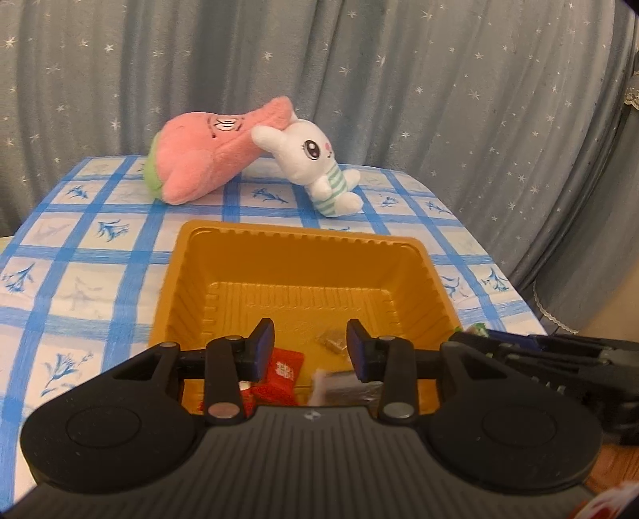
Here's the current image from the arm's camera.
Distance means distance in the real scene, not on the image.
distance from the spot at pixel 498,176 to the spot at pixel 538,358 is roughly 1014 millimetres
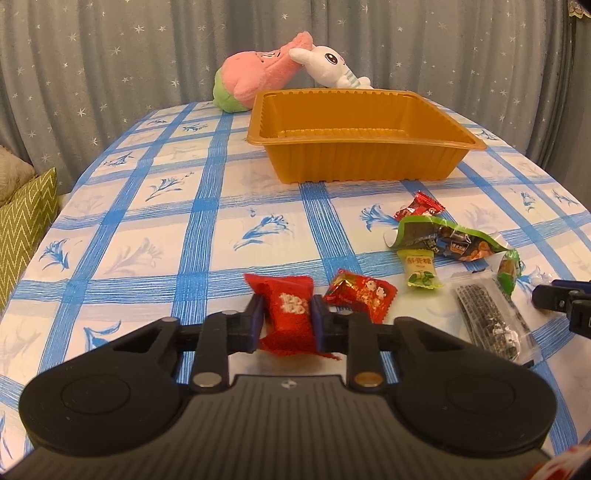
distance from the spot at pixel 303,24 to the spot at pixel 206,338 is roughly 779 millimetres
